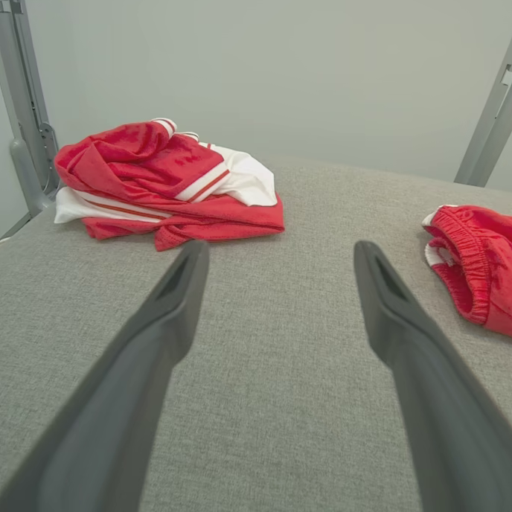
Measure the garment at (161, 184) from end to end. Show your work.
Real size ~ 20.7 cm
Edges: (56, 199), (267, 169)
Apparent size = sqrt((267 - 56)**2 + (199 - 169)**2) = 213 px
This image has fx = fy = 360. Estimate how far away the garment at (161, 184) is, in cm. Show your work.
Depth = focal length * real size / apparent size = 360 * 20.7 / 213 = 35.0 cm
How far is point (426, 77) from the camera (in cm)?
71.3
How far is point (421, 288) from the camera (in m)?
0.303
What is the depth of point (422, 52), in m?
0.692
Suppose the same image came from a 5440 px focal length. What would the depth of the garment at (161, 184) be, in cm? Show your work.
Depth = focal length * real size / apparent size = 5440 * 20.7 / 213 = 528.7 cm
